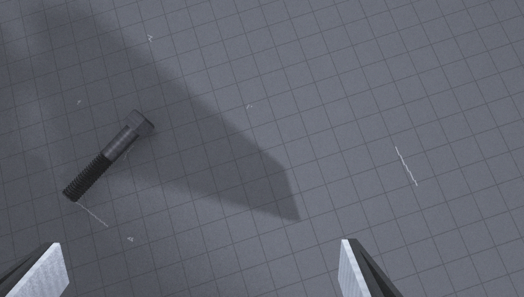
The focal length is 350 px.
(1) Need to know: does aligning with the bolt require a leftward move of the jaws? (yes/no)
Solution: Yes.
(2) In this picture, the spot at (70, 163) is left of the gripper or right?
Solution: Left.
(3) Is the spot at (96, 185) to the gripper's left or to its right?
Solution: Left.
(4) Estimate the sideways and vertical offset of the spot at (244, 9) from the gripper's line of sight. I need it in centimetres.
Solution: Right: 1.1 cm, up: 6.7 cm.
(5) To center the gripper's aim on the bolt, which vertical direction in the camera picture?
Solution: Up.
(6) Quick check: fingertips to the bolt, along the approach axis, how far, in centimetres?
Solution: 3.2 cm.
